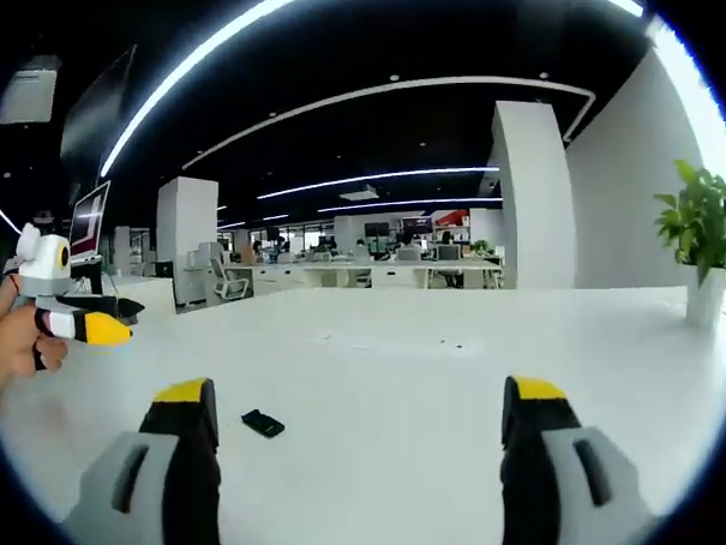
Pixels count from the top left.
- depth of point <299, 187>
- 4.36 m
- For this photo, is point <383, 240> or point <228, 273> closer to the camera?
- point <228, 273>
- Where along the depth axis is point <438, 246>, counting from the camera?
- 3.75 m
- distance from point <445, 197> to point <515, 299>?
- 4.09 m
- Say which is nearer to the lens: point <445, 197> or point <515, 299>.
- point <515, 299>
